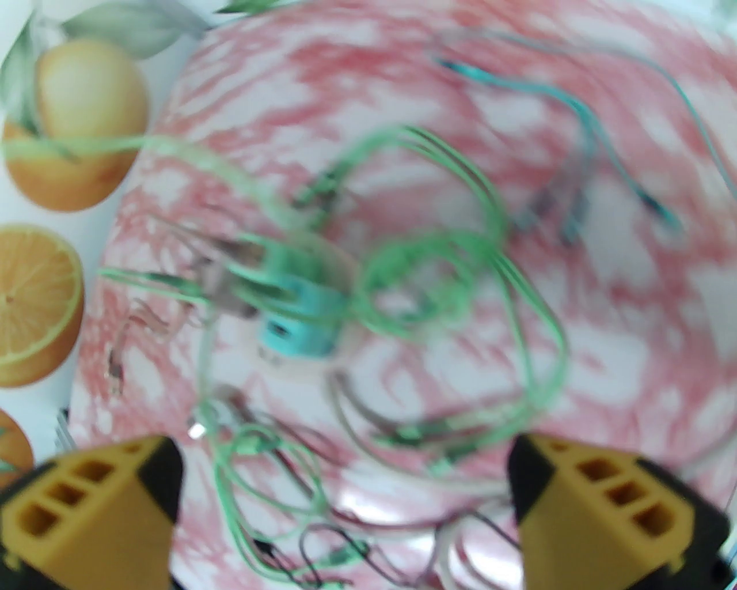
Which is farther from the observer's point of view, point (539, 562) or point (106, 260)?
point (106, 260)

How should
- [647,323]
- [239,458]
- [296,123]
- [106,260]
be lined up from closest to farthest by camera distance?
[647,323] < [239,458] < [296,123] < [106,260]

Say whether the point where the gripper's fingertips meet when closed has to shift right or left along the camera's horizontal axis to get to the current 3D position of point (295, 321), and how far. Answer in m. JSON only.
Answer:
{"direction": "left", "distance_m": 0.027}

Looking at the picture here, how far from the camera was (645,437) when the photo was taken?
0.149 m

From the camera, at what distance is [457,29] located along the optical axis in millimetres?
269

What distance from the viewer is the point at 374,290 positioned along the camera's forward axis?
0.835 ft

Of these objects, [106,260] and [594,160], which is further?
[106,260]

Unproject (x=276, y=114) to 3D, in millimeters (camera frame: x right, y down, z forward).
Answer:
(-68, -162, 349)

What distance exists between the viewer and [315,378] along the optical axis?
26.4 cm

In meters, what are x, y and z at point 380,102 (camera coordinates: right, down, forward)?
(0.029, -0.144, 0.290)

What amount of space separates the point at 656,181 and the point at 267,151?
1.065 feet

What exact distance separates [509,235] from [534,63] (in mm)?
146

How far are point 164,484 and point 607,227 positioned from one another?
246 mm

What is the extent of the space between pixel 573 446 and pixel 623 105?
0.244m

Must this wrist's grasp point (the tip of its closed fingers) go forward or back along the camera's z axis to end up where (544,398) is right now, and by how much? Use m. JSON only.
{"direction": "forward", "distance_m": 0.099}

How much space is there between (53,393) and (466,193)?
69.5cm

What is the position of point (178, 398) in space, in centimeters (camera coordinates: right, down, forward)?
(-16.1, 11.4, 33.2)

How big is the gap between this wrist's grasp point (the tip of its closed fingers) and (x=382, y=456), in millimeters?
155

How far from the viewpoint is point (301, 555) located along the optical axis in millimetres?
214

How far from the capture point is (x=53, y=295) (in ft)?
1.561

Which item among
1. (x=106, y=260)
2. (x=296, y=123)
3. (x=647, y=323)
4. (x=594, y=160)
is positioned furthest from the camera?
(x=106, y=260)

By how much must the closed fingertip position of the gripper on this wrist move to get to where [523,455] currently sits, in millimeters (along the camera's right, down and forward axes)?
(44, -3, -6)

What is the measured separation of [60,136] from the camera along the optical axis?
0.416 m

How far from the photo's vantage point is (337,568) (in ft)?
0.719

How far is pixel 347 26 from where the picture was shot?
1.099 feet

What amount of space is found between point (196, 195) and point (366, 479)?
320 mm

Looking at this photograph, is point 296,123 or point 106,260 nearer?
point 296,123
